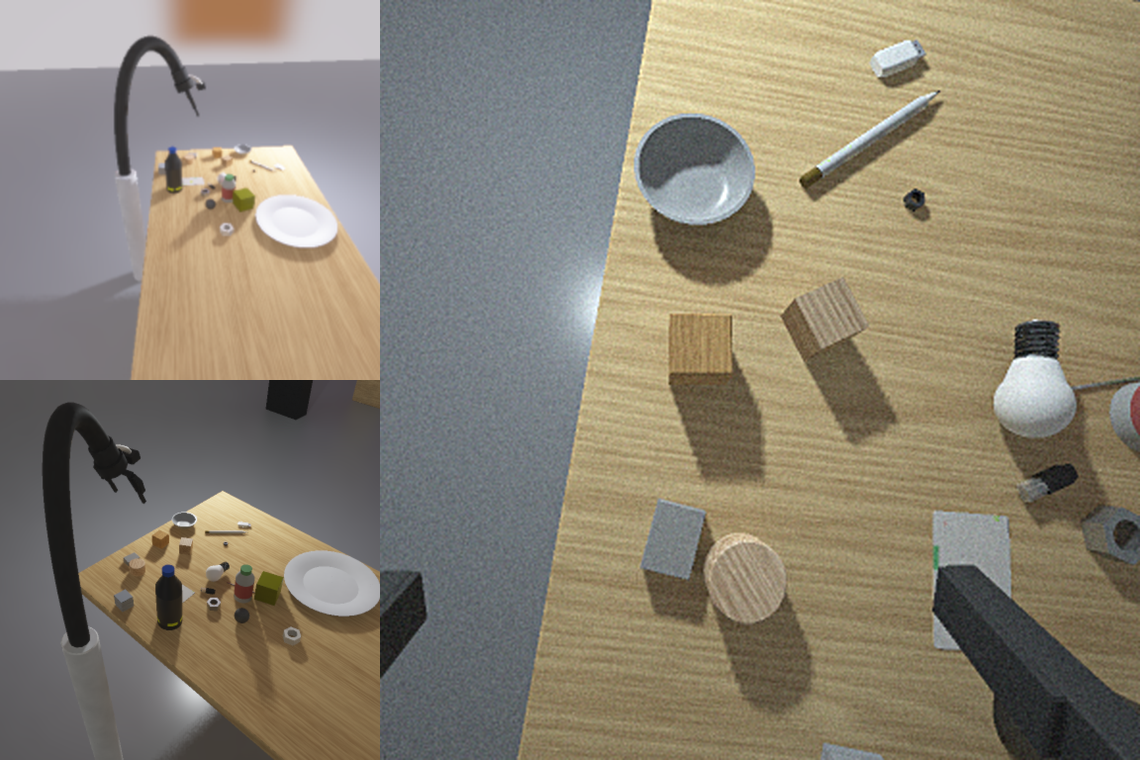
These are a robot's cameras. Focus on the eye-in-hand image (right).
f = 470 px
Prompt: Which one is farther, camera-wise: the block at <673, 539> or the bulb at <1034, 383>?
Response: bulb

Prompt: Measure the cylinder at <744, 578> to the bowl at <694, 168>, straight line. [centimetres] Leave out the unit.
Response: 27.5

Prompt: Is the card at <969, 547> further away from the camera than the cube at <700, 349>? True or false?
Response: true

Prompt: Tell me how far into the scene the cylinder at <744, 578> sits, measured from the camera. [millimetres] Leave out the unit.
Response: 266

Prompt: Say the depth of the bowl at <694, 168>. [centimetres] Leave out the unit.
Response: 33.4

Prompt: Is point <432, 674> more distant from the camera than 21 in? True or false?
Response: true

